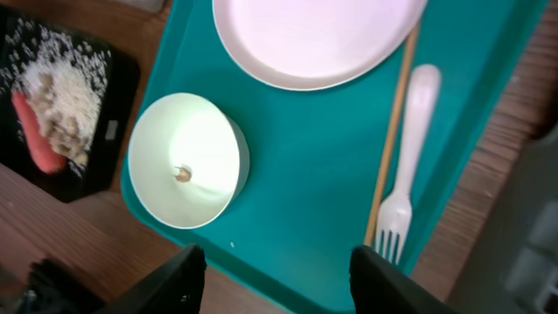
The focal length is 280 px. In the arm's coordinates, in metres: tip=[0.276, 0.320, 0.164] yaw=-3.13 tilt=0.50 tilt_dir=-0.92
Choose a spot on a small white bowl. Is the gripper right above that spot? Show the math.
Small white bowl: at (188, 161)
Spot straight below the gripper: (334, 189)
Gap right in the picture: about -0.152 m
Gap up in the picture: about 0.022 m
Picture right, in the arm's axes = (cos(yaw), sin(yaw)) = (cos(-3.13), sin(-3.13)) = (-1.000, -0.012)
Picture up, in the arm's axes = (-sin(yaw), cos(yaw)) = (0.012, -1.000)
Move = gap right * picture right + gap up * picture up = -0.152 * (-1.000, -0.012) + 0.022 * (0.012, -1.000) = (0.152, -0.020) m
Goal = tip + move = (0.276, 0.320) + (0.152, -0.020) = (0.428, 0.300) m
Distance to move = sqrt(0.152^2 + (-0.020)^2) = 0.153 m
Lined up (within 0.02 m)? 0.153 >= 0.02, so no
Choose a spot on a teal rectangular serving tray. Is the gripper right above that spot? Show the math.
Teal rectangular serving tray: at (315, 192)
Spot straight below the gripper: (334, 189)
Gap right in the picture: about -0.017 m
Gap up in the picture: about -0.003 m
Picture right, in the arm's axes = (cos(yaw), sin(yaw)) = (cos(-3.13), sin(-3.13)) = (-1.000, -0.012)
Picture up, in the arm's axes = (-sin(yaw), cos(yaw)) = (0.012, -1.000)
Move = gap right * picture right + gap up * picture up = -0.017 * (-1.000, -0.012) + (-0.003) * (0.012, -1.000) = (0.017, 0.003) m
Goal = tip + move = (0.276, 0.320) + (0.017, 0.003) = (0.293, 0.323) m
Distance to move = sqrt(0.017^2 + 0.003^2) = 0.017 m
Lined up (within 0.02 m)? 0.017 < 0.02, so yes
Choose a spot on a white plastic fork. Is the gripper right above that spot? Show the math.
White plastic fork: at (408, 166)
Spot straight below the gripper: (334, 189)
Gap right in the picture: about 0.058 m
Gap up in the picture: about 0.023 m
Picture right, in the arm's axes = (cos(yaw), sin(yaw)) = (cos(-3.13), sin(-3.13)) = (-1.000, -0.012)
Picture up, in the arm's axes = (-sin(yaw), cos(yaw)) = (0.012, -1.000)
Move = gap right * picture right + gap up * picture up = 0.058 * (-1.000, -0.012) + 0.023 * (0.012, -1.000) = (-0.058, -0.024) m
Goal = tip + move = (0.276, 0.320) + (-0.058, -0.024) = (0.218, 0.296) m
Distance to move = sqrt((-0.058)^2 + (-0.024)^2) = 0.063 m
Lined up (within 0.02 m)? 0.063 >= 0.02, so no
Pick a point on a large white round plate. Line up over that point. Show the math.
Large white round plate: at (315, 35)
Spot straight below the gripper: (334, 189)
Gap right in the picture: about -0.018 m
Gap up in the picture: about 0.136 m
Picture right, in the arm's axes = (cos(yaw), sin(yaw)) = (cos(-3.13), sin(-3.13)) = (-1.000, -0.012)
Picture up, in the arm's axes = (-sin(yaw), cos(yaw)) = (0.012, -1.000)
Move = gap right * picture right + gap up * picture up = -0.018 * (-1.000, -0.012) + 0.136 * (0.012, -1.000) = (0.020, -0.136) m
Goal = tip + move = (0.276, 0.320) + (0.020, -0.136) = (0.296, 0.184) m
Distance to move = sqrt(0.020^2 + (-0.136)^2) = 0.137 m
Lined up to begin with (within 0.02 m)? 0.137 >= 0.02, so no
